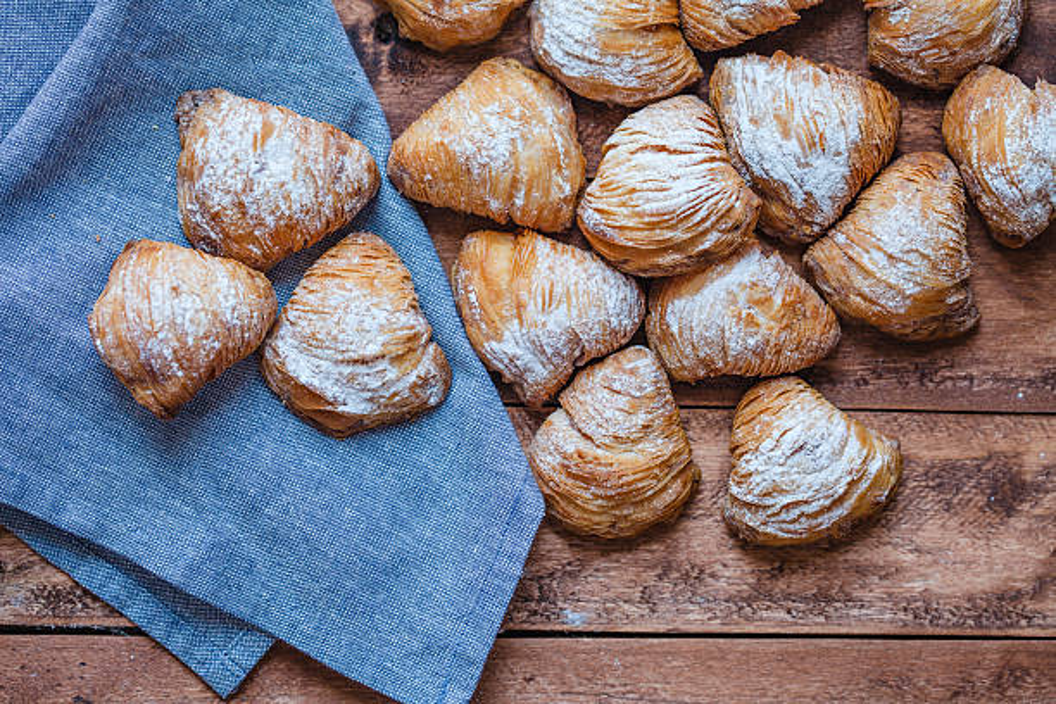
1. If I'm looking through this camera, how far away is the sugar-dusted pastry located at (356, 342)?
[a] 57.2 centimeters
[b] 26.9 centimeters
[a] 57.2 centimeters
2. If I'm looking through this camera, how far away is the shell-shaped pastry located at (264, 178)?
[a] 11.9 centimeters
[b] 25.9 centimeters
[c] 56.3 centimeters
[c] 56.3 centimeters
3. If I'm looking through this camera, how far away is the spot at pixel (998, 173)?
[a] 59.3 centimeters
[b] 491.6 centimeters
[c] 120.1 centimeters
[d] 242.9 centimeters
[a] 59.3 centimeters
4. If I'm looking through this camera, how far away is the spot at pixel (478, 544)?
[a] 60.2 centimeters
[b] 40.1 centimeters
[a] 60.2 centimeters
